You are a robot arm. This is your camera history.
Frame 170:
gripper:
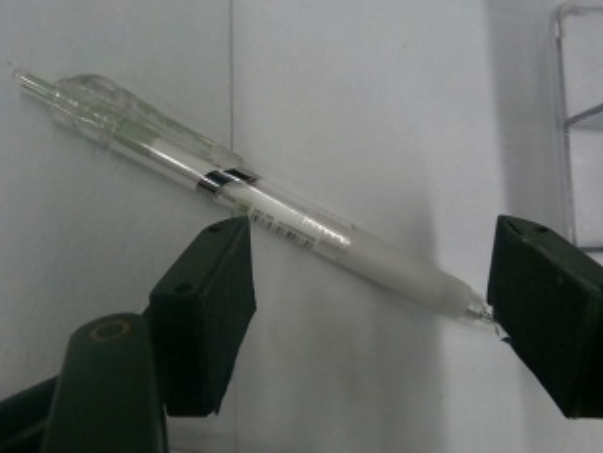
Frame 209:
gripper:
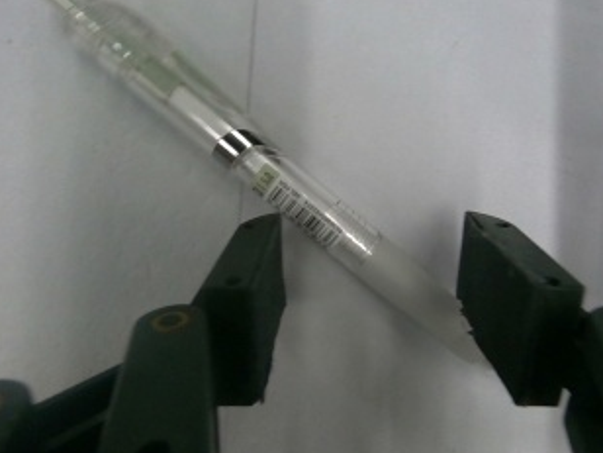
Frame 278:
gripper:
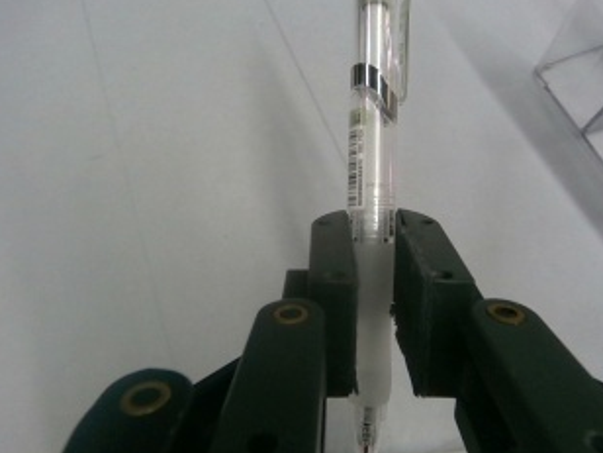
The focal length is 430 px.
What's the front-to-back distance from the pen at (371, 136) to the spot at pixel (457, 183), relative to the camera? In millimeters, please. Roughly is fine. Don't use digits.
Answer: Ninety-seven millimetres
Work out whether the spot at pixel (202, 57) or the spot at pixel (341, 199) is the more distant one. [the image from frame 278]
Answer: The spot at pixel (202, 57)
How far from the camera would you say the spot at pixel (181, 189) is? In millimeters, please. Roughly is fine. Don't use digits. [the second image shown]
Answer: One hundred eleven millimetres
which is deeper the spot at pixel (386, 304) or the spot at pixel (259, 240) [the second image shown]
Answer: The spot at pixel (386, 304)
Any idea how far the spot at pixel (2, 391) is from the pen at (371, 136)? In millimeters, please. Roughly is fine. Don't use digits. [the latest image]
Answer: One hundred sixty-three millimetres
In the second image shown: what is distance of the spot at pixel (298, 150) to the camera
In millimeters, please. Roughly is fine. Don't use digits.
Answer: One hundred eleven millimetres
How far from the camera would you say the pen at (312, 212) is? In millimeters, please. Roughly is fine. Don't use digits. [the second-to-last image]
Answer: One hundred five millimetres
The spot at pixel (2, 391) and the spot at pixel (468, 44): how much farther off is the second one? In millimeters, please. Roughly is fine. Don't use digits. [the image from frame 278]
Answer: Forty-nine millimetres
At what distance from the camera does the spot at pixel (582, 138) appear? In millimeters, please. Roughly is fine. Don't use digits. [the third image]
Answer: One hundred eighty-six millimetres
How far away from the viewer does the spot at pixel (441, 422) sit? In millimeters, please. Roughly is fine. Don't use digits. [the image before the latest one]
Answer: One hundred eleven millimetres
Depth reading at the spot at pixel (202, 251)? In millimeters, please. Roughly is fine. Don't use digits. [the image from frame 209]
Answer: One hundred eleven millimetres
